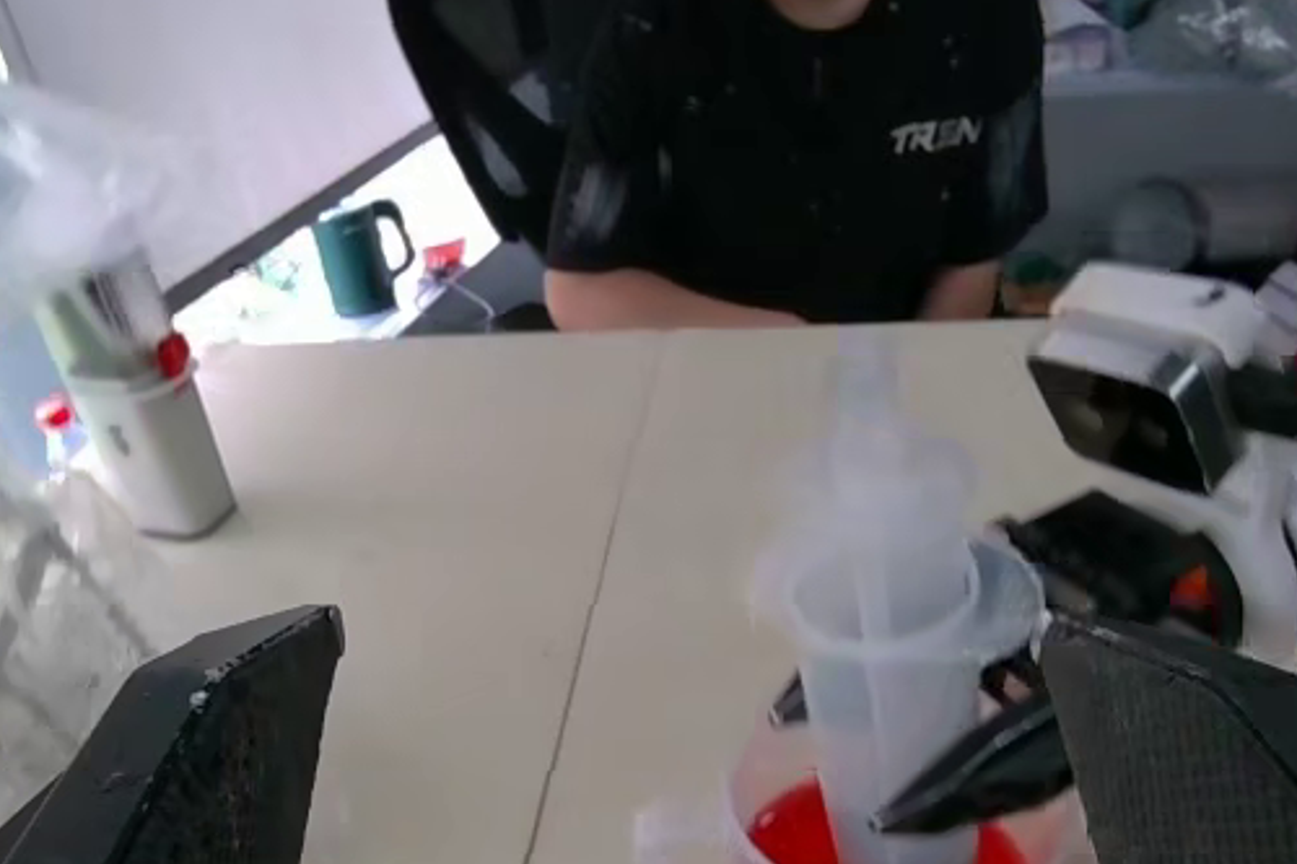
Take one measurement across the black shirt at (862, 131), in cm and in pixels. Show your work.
Real size ≈ 41.7 cm
Endpoints: (571, 131), (1038, 131)
Apparent size = 1038 - 571 = 467 px
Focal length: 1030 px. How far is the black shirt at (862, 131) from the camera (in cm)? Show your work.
Distance from the camera = focal length × real size / apparent size = 1030 × 41.7 / 467 = 92.0 cm
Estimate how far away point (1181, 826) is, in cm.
7.8
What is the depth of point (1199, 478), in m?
0.24
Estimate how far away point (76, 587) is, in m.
0.34
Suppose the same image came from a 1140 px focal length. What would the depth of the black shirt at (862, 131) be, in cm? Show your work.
Distance from the camera = focal length × real size / apparent size = 1140 × 41.7 / 467 = 101.8 cm
